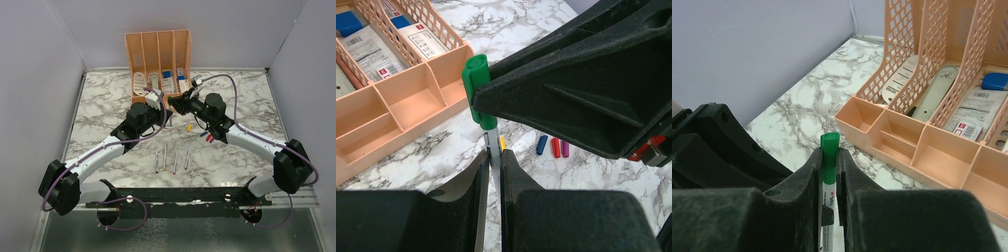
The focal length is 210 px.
[request] To get my fingers lined up with the green cap at column 829, row 144, which way and how far do I move sideways? Tell me briefly.
[reply] For the green cap at column 829, row 144: 1 mm to the left.
